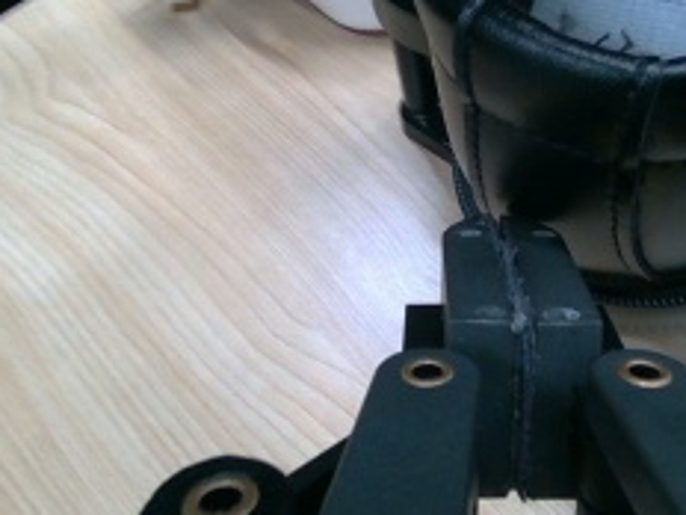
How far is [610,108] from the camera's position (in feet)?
0.237

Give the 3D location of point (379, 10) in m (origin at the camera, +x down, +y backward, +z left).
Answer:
(-0.084, -0.217, -0.013)

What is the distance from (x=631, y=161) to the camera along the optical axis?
78 mm

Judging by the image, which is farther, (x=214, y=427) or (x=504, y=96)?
(x=214, y=427)

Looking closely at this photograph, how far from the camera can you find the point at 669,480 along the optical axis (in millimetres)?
53

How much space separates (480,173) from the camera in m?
0.110

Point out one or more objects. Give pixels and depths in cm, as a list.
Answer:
- black shoe (649,105): 6.9 cm

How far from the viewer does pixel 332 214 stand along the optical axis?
0.298 metres

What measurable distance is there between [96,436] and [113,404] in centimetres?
1.3

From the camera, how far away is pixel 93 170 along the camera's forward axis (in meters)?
0.349

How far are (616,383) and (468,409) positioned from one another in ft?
0.058

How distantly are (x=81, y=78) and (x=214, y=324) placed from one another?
190 millimetres

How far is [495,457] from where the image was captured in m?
0.081

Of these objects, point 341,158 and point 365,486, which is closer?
point 365,486

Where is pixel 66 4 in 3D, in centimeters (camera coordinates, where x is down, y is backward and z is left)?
(-15.9, -42.8, 17.0)

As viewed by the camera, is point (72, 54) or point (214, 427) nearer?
point (214, 427)

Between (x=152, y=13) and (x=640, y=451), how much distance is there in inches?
16.07

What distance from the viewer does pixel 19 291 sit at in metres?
0.321
